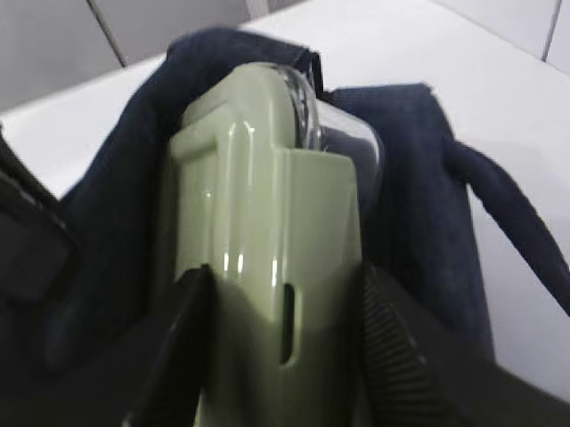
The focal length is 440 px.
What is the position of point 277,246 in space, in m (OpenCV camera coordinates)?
(-0.002, 0.011, 0.098)

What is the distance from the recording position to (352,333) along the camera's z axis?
0.10 m

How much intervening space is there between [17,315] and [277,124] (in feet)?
0.28

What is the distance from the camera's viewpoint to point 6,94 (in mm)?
953

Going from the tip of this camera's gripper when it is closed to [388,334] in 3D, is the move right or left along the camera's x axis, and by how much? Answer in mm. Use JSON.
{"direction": "right", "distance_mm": 21}

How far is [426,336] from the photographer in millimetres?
81

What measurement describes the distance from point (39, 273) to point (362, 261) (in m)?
0.09

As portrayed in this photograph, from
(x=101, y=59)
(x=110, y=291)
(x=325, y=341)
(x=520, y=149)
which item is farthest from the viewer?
(x=101, y=59)

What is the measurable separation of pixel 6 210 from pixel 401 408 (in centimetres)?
10.4

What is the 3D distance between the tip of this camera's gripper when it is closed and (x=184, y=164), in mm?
56

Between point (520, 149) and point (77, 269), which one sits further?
point (520, 149)

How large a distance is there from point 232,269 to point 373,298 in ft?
0.11

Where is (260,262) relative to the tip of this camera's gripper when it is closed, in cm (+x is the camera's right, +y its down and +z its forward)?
(-0.5, -1.0, -2.0)

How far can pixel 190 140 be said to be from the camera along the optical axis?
14.1 cm

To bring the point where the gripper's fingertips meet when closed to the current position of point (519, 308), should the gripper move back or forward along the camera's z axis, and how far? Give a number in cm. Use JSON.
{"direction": "forward", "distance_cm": 16.3}

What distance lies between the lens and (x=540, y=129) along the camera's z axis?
38.7cm

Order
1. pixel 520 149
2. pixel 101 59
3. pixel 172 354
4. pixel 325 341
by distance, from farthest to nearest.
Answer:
1. pixel 101 59
2. pixel 520 149
3. pixel 325 341
4. pixel 172 354

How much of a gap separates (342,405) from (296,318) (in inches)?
0.96

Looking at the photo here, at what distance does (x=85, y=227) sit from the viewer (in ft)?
0.42

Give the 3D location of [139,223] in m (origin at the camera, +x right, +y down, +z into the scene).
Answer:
(-0.047, 0.008, 0.140)

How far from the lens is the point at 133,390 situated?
0.06 meters

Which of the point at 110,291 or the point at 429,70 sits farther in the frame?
the point at 429,70

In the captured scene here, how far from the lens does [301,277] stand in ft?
0.32

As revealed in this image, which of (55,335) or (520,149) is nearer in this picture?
(55,335)

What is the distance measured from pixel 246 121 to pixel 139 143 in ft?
0.16

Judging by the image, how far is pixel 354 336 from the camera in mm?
105

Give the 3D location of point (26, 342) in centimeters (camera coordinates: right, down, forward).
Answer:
(-7.1, 3.9, 11.9)
